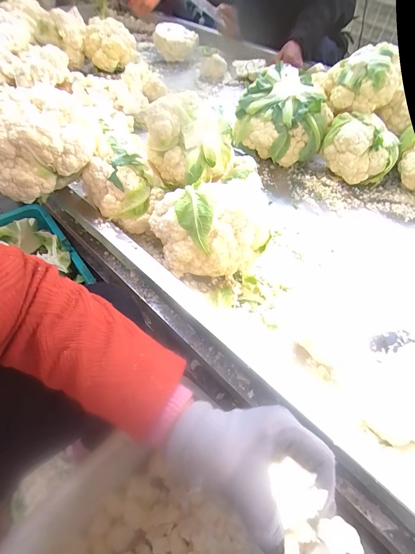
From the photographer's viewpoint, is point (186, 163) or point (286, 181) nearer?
point (186, 163)

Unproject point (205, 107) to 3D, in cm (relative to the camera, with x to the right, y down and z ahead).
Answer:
(-0.3, -27.6, 48.1)

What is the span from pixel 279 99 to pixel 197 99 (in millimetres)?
296

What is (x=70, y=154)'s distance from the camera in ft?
1.429

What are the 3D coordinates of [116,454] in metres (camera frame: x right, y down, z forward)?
(-0.193, 0.375, 0.623)

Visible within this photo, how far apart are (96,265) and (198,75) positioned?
0.912 metres

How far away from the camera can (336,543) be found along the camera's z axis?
19.8 centimetres

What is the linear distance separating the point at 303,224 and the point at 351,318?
0.777 ft

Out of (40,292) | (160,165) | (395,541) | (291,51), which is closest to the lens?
(40,292)

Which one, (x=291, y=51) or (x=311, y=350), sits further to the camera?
(x=291, y=51)

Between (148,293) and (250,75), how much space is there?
38.29 inches

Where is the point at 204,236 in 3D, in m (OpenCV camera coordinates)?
(-0.003, -0.055, 0.400)

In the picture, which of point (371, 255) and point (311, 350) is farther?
point (371, 255)

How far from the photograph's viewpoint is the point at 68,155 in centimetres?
43.6

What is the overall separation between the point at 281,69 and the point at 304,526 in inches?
31.38

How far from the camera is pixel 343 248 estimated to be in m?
0.606

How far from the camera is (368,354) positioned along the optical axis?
45.1 centimetres

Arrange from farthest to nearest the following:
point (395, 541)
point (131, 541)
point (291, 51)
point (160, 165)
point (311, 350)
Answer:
point (291, 51), point (131, 541), point (160, 165), point (311, 350), point (395, 541)

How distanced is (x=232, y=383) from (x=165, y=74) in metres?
1.194

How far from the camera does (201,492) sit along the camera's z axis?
0.579 m

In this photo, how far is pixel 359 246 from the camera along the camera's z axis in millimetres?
610

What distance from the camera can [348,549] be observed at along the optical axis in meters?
0.192

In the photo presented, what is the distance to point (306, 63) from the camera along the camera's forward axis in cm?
101.3
